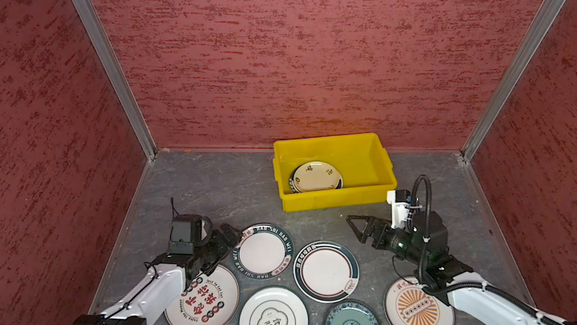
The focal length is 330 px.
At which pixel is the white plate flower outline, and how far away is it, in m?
(273, 321), 0.843 m
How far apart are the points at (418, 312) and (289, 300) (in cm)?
33.6
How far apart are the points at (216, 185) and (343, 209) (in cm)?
44.3
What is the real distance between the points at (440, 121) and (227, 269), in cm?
88.2
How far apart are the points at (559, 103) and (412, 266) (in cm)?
57.4
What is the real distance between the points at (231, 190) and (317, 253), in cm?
37.3
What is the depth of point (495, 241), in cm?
105.3
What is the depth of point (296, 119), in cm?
116.8
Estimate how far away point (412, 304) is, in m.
0.879
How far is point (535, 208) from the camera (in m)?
0.944
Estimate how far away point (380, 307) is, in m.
0.871
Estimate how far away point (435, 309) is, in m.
0.870
